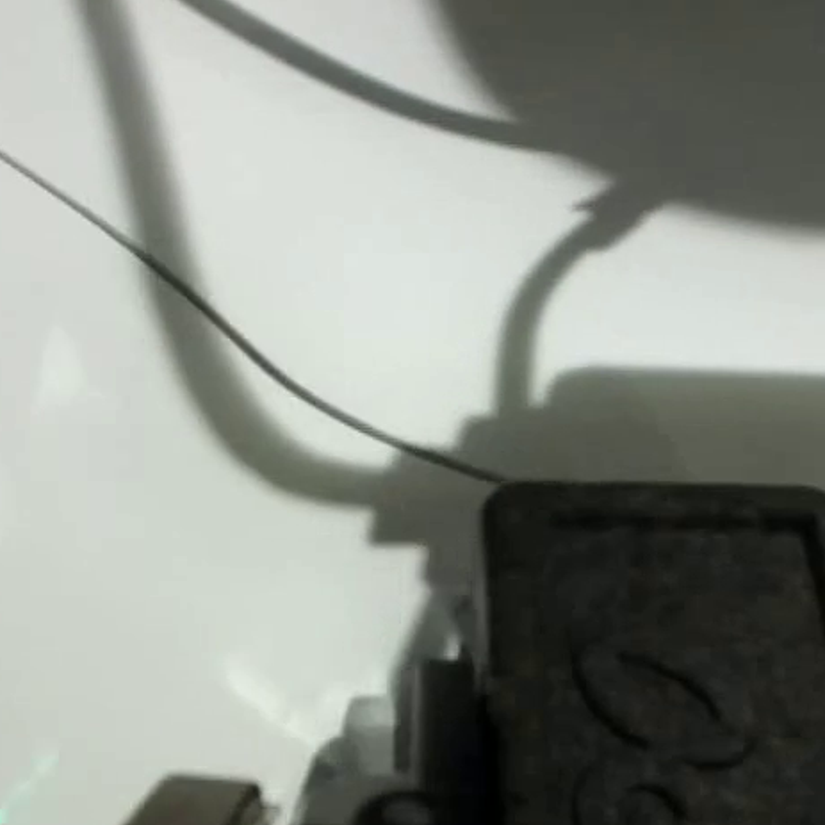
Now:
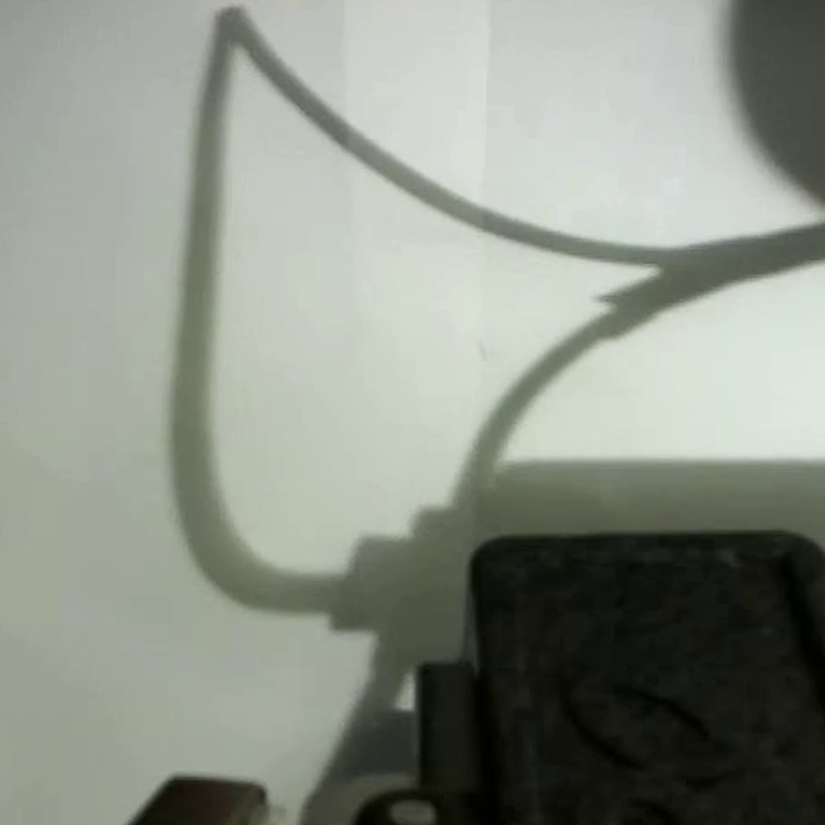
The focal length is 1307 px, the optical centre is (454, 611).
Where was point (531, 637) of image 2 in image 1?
moved
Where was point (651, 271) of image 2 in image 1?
out of view
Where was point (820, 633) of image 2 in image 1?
moved
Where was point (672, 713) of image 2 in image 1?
moved
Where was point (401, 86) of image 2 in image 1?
out of view
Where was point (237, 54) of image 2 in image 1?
out of view
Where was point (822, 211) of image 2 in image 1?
out of view
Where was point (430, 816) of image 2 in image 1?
on the gripper
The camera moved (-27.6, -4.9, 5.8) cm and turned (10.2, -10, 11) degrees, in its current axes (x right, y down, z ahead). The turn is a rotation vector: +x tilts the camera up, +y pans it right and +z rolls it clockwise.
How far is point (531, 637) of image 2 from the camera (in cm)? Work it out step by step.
Same point in image 1: it moved, so can't triangulate
Depth by eye ≈ 16.0 cm
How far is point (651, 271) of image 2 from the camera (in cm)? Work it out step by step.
Same point in image 1: out of view, so can't triangulate
Depth by eye ≈ 30.9 cm
